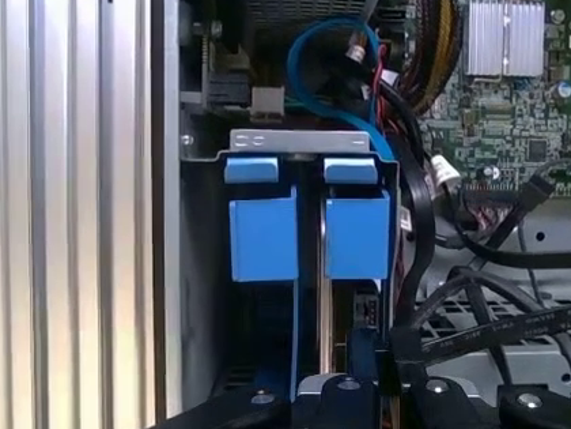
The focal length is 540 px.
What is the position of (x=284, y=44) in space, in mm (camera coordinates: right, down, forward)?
(0, -79, 246)

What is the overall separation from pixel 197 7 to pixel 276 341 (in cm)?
19.0

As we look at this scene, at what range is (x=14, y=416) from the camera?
0.343 metres

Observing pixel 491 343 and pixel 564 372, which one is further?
pixel 564 372

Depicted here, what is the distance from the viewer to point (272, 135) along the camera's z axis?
169mm

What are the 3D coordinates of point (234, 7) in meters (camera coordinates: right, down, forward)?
(-0.018, -0.074, 0.191)

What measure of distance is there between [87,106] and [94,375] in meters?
0.160

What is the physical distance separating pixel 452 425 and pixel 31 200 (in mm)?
297

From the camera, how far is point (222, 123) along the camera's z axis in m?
0.198

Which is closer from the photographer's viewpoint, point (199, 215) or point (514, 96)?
point (199, 215)

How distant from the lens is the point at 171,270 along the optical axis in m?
0.162

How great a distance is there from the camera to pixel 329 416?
103 millimetres

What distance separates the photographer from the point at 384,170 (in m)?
0.172

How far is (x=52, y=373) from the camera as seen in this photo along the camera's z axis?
0.340 meters

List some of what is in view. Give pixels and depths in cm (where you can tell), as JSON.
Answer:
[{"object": "disk", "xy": [354, 236], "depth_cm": 17.1}, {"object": "flat black cable", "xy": [559, 313]}]

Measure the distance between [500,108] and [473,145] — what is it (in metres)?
0.026

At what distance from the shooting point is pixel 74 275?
1.095 feet

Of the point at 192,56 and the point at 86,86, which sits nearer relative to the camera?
the point at 192,56
